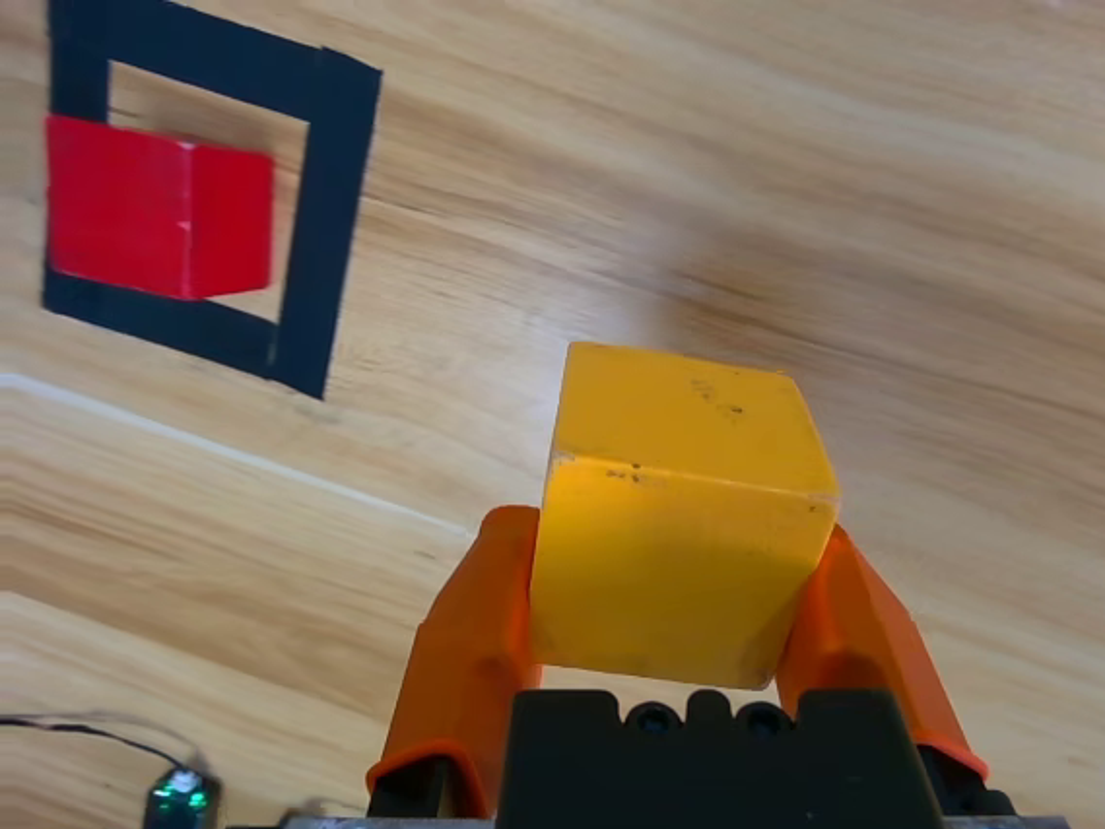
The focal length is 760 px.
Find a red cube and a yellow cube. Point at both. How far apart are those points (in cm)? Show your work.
Red cube: pixel (162, 214), depth: about 19.8 cm
Yellow cube: pixel (688, 515), depth: about 10.8 cm
Gap across the image: about 15.0 cm
Depth gap = 19.8 - 10.8 = 9.0 cm
Total distance = sqrt(gap across the image^2 + depth gap^2) = sqrt(15.0^2 + 9.0^2) = 17.5 cm
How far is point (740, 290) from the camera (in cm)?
22.3
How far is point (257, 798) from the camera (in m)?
0.315
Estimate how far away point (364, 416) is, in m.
0.252
